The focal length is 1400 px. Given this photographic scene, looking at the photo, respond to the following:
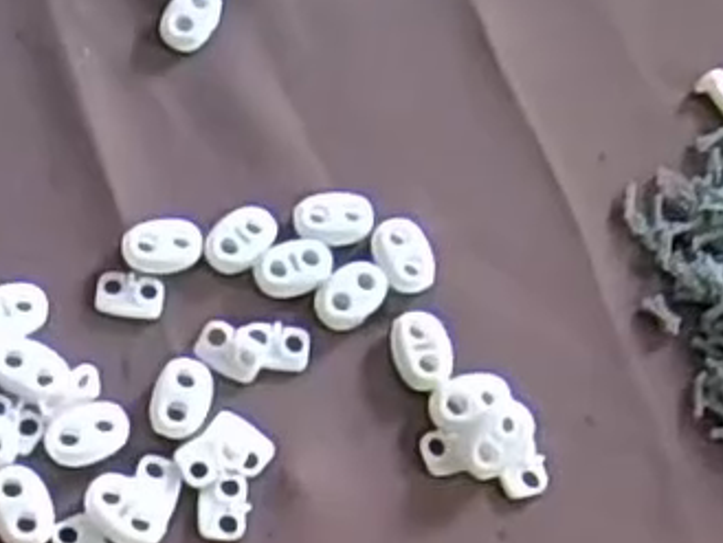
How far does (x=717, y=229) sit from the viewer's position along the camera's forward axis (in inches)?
16.96

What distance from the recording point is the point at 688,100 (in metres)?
0.460

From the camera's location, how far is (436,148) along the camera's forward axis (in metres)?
0.429

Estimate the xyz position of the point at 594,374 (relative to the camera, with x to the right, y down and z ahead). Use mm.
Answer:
(63, 29, 405)

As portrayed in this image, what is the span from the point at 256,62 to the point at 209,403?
116mm

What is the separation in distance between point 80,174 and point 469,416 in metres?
0.127

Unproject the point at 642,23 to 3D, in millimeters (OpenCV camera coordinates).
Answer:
(87, -78, 473)

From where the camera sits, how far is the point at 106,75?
16.28 inches

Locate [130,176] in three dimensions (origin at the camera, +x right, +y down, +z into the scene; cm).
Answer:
(-6.6, -2.7, 39.7)

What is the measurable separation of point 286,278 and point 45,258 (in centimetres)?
6.8

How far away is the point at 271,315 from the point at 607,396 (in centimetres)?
9.5

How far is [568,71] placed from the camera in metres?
0.458

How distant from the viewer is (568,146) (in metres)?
0.442

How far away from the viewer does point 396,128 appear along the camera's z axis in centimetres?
42.9

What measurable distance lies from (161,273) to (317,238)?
0.151 ft

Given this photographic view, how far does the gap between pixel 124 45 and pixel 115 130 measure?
32 millimetres

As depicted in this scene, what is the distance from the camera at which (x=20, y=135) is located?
1.300ft

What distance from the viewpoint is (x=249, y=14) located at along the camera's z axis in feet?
1.435

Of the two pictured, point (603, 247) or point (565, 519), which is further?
point (603, 247)
